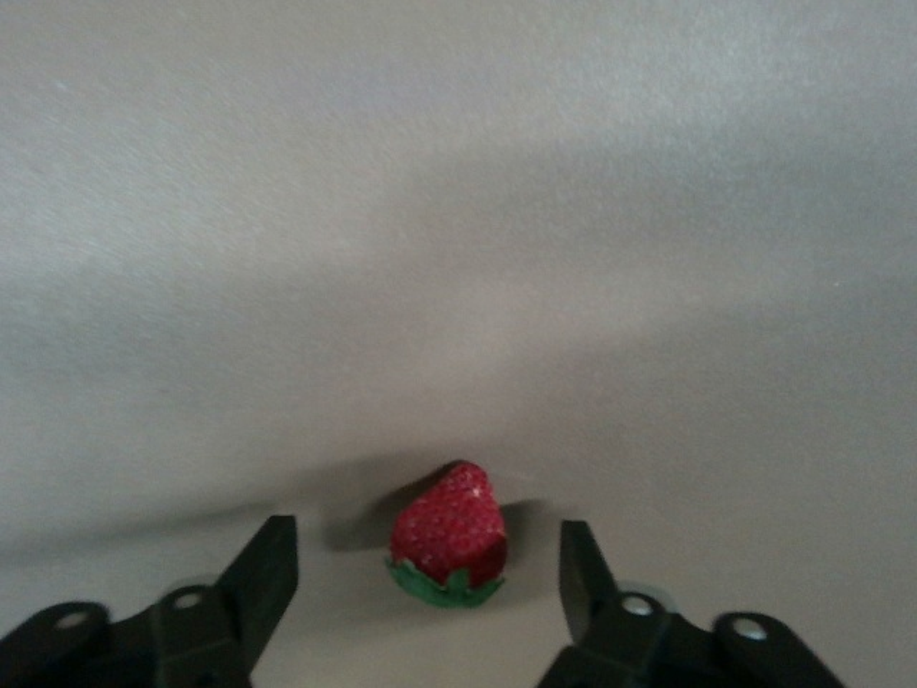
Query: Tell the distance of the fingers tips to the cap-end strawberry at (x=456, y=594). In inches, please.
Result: 0.9 inches
